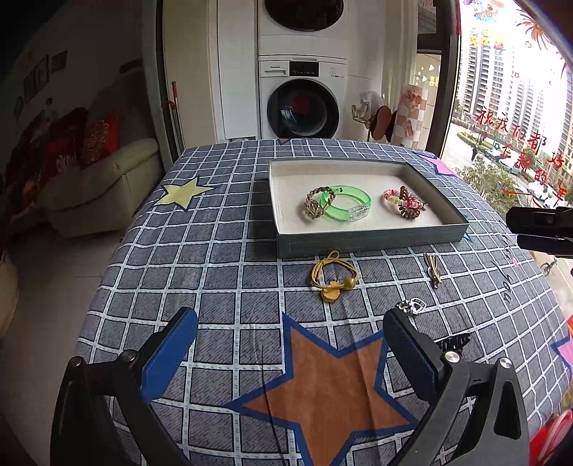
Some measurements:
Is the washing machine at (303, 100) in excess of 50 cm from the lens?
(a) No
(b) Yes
(b)
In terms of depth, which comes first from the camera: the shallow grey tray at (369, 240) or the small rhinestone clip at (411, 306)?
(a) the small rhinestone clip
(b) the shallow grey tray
(a)
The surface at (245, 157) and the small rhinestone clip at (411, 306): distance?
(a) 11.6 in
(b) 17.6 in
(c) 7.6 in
(b)
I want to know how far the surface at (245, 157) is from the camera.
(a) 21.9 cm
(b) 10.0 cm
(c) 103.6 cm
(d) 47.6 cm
(d)
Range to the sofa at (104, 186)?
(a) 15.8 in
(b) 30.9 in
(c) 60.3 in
(b)
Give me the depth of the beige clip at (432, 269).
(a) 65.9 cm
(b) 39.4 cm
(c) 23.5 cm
(c)
